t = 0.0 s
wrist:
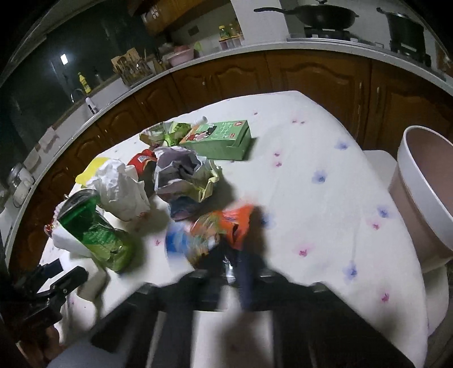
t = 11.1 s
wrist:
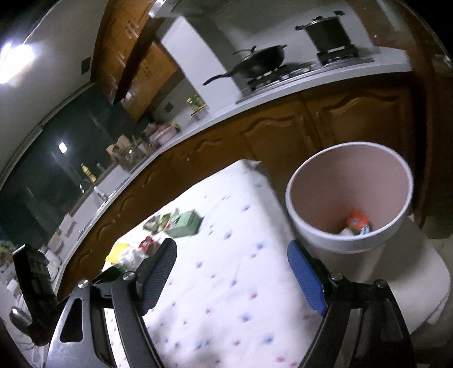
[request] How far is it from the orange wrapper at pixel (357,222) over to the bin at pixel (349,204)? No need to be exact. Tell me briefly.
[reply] 2 inches
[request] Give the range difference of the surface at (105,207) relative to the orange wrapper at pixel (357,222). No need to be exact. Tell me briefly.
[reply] Around 34 inches deeper.
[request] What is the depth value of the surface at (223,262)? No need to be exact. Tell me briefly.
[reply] 10 inches from the camera.
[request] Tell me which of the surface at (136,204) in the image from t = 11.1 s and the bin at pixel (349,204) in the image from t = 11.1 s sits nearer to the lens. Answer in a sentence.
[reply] It's the bin at pixel (349,204) in the image from t = 11.1 s.
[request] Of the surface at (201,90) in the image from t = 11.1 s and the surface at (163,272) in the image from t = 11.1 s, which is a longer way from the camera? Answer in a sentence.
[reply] That's the surface at (201,90) in the image from t = 11.1 s.
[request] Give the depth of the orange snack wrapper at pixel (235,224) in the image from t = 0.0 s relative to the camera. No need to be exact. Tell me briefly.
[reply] Around 5 inches.
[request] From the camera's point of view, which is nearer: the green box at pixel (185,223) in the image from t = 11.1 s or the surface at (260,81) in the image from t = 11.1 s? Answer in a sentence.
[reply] It looks like the green box at pixel (185,223) in the image from t = 11.1 s is nearer.
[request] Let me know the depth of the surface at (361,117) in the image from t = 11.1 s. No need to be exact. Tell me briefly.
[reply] Around 18 inches.
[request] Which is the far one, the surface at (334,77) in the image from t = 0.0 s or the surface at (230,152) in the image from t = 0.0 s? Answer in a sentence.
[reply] I think the surface at (334,77) in the image from t = 0.0 s.
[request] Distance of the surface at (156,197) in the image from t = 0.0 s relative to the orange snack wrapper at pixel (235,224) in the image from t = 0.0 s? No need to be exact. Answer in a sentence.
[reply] That's roughly 5 inches.
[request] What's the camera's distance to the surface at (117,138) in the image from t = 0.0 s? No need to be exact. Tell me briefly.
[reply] 42 inches or so.
